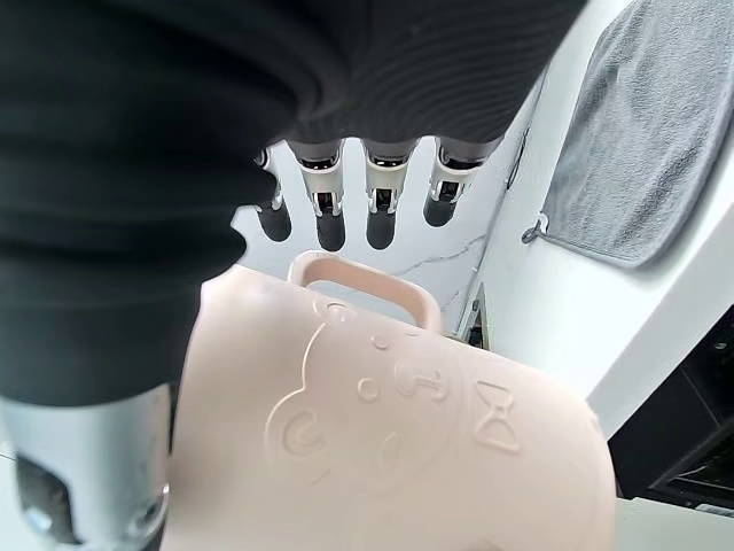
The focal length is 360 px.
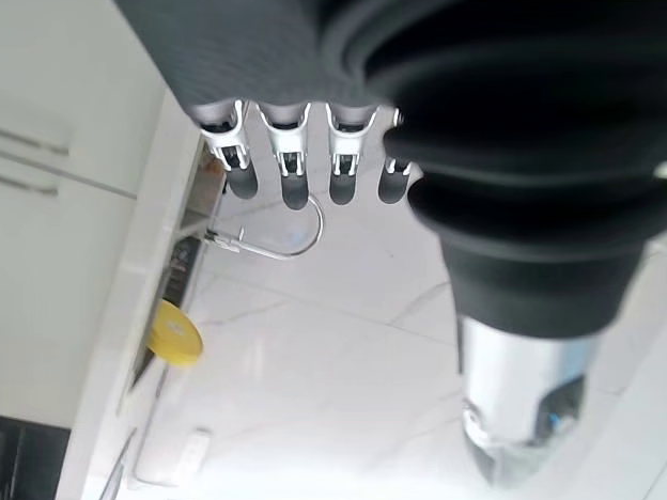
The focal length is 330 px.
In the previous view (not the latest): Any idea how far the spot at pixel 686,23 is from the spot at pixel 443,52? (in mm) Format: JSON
{"value_mm": 291}
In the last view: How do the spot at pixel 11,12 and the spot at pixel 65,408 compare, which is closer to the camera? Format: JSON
{"value": "spot at pixel 11,12"}
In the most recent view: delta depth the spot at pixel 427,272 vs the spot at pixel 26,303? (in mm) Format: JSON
{"value_mm": 627}
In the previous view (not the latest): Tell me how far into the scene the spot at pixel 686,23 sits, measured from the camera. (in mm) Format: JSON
{"value_mm": 226}
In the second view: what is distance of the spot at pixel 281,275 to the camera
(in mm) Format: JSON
{"value_mm": 1006}
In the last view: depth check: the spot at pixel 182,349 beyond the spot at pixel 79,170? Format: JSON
{"value": true}
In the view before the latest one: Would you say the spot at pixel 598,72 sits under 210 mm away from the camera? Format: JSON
{"value": false}
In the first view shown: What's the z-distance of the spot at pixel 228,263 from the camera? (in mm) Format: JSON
{"value_mm": 68}
